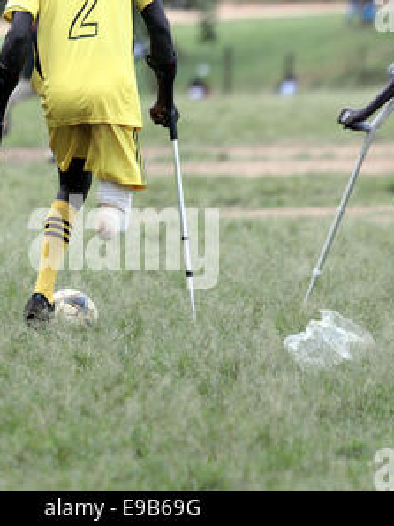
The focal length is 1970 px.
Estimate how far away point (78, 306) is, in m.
11.62
